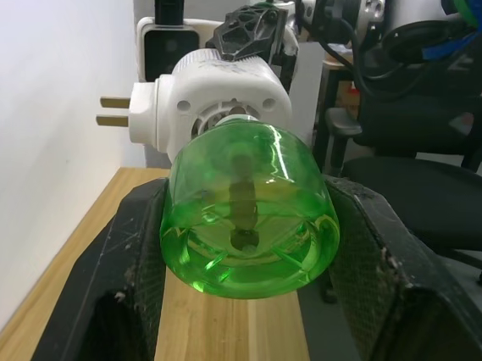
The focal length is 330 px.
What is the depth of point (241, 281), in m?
0.082
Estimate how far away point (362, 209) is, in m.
0.072
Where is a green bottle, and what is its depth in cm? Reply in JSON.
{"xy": [250, 229], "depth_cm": 7.7}
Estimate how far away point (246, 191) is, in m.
0.072
